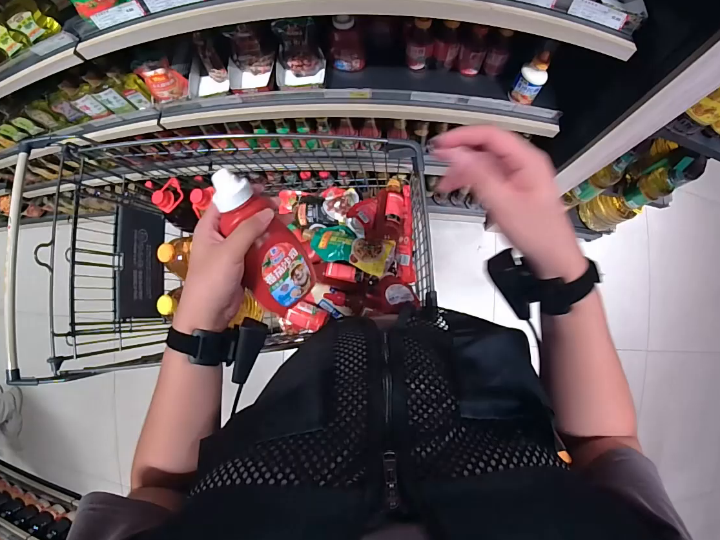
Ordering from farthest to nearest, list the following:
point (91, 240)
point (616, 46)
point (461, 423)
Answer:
point (91, 240), point (616, 46), point (461, 423)

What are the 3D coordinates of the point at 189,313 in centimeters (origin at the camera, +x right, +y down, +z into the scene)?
(-16.5, 4.0, 35.9)

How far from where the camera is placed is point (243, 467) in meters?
0.230

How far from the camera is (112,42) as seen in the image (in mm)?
476

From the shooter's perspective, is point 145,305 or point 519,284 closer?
point 519,284

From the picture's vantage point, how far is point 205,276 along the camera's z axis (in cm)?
35.5

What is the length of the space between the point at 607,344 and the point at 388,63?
28.29 inches

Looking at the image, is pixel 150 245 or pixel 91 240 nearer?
pixel 91 240

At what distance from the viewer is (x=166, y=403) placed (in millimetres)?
343

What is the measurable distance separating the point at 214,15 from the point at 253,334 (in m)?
0.467

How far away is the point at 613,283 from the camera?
151.9 centimetres

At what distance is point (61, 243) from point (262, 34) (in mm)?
570

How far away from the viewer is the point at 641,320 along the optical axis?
1.452 meters

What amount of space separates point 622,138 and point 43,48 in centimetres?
108.1

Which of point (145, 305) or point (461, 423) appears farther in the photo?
point (145, 305)

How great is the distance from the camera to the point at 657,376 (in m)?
1.394

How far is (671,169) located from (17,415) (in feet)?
9.456

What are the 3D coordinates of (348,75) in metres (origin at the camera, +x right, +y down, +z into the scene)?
(-0.019, -0.421, 0.782)

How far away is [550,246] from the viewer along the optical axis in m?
0.298

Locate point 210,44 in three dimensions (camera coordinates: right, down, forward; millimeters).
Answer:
(-286, -461, 662)

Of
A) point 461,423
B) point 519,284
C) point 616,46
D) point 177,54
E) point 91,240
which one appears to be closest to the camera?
point 461,423

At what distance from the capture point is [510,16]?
0.451 metres

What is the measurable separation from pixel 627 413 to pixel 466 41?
69.1 cm
